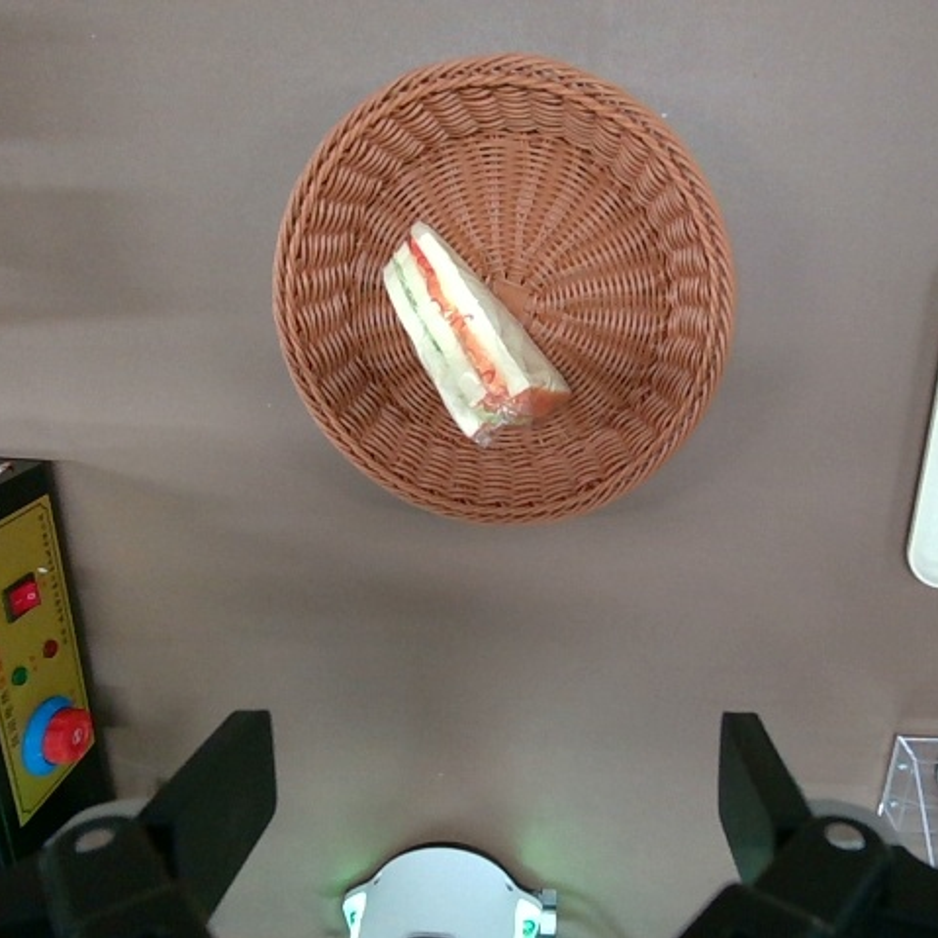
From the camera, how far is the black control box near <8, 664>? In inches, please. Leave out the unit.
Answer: 21.2
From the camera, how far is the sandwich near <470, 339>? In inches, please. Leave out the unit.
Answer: 17.5
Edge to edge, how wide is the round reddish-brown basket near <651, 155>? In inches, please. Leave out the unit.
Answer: 11.5
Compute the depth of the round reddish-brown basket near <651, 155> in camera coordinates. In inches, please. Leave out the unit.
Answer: 17.9
